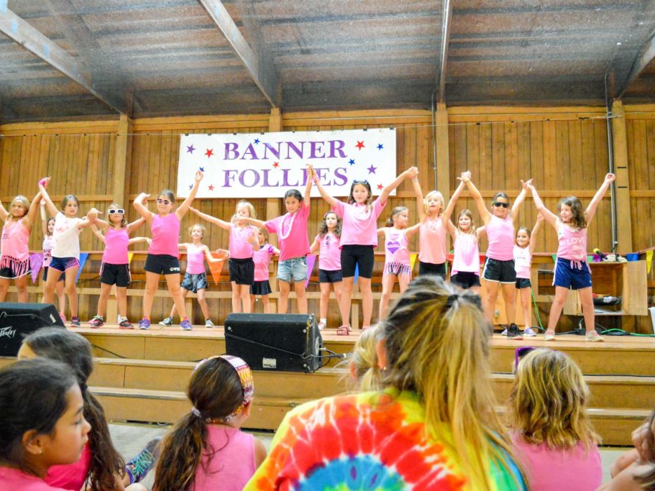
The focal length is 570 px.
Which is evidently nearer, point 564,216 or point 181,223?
point 564,216

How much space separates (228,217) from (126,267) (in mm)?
2830

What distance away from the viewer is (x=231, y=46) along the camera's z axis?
25.5ft

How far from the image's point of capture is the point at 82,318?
9700 mm

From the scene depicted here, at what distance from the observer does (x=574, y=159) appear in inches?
361

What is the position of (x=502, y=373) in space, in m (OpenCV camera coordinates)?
(1.44, 1.06, 4.72)

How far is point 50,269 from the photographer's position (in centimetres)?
685

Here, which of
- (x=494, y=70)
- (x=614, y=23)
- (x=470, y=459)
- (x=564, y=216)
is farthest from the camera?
(x=494, y=70)

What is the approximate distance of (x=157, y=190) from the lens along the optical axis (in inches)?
392

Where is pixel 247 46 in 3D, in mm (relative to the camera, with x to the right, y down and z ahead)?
(-1167, -2911, 8343)

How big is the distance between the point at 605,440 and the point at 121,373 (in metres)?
3.93

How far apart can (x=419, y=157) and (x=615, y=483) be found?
26.7 feet

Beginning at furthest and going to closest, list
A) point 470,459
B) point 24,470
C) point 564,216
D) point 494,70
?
1. point 494,70
2. point 564,216
3. point 24,470
4. point 470,459

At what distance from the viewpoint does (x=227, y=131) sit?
393 inches

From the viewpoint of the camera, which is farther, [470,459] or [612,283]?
[612,283]

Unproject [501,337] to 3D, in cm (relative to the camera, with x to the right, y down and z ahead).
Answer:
(184, 97, 602)

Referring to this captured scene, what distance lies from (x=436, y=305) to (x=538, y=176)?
8.82m

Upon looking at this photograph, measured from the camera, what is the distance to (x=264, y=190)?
950cm

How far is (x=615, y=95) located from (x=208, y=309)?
7389 millimetres

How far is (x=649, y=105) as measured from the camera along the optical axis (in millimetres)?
9136

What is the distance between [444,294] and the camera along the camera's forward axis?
1.08 m

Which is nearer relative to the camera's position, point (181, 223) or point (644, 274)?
point (644, 274)

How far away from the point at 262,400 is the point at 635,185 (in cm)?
736
